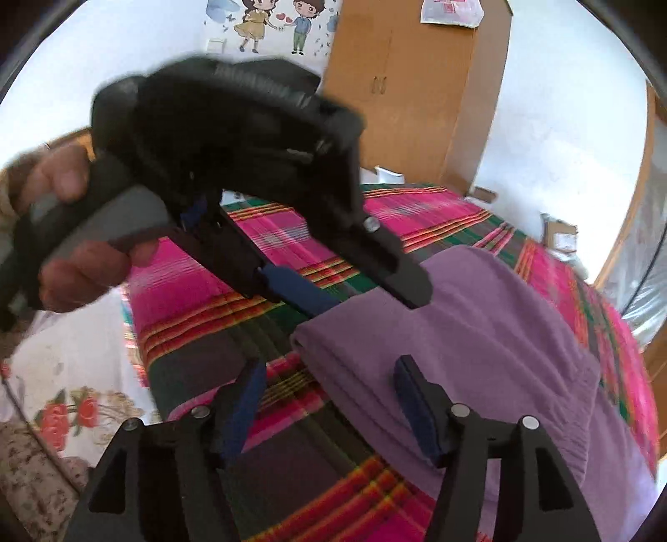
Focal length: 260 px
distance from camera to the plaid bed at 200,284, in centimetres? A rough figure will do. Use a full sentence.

The distance from the camera to the plaid bed at 200,284 is 18 centimetres.

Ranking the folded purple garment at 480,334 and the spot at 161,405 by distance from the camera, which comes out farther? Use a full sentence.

Of the pair the folded purple garment at 480,334 and the spot at 161,405, the one farther out is the folded purple garment at 480,334.

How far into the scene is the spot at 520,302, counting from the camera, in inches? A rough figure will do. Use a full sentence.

The spot at 520,302 sits 7 inches from the camera.

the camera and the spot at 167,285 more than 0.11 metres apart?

yes

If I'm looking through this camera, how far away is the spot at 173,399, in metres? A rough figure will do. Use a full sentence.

The spot at 173,399 is at a depth of 0.11 metres.

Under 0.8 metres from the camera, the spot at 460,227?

yes

